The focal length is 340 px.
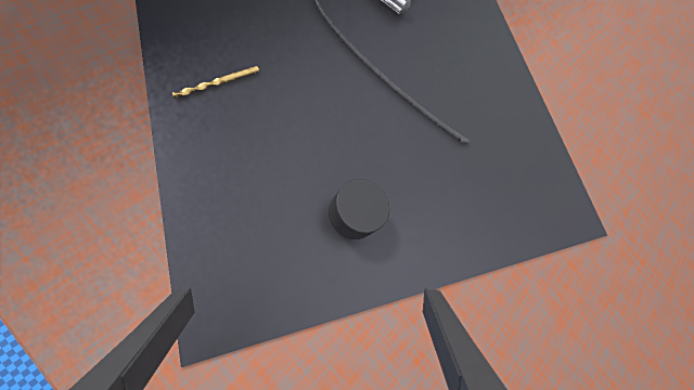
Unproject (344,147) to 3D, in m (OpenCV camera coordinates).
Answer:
(-0.002, -0.040, 0.288)

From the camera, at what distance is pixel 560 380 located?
0.920 feet

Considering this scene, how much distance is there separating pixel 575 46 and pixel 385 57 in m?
0.306

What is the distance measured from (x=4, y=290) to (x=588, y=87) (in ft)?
1.938

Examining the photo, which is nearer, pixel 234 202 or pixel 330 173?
pixel 234 202

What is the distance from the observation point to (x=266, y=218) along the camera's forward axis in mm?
246

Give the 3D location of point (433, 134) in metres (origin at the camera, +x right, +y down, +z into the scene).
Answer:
(0.082, -0.057, 0.325)

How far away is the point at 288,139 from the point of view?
274 mm

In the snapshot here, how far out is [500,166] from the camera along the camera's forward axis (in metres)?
0.339

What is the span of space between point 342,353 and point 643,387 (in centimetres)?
28.6

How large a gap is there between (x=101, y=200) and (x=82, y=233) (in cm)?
2.2

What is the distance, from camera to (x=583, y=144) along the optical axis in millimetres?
396

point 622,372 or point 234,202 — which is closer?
point 234,202

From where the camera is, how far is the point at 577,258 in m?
0.333

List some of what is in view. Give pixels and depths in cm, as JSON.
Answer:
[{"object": "cylinder", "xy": [359, 209], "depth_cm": 24.7}]

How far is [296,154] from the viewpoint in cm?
27.1

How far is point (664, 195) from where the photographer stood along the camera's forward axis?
0.413 metres

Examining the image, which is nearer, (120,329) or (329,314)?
(120,329)
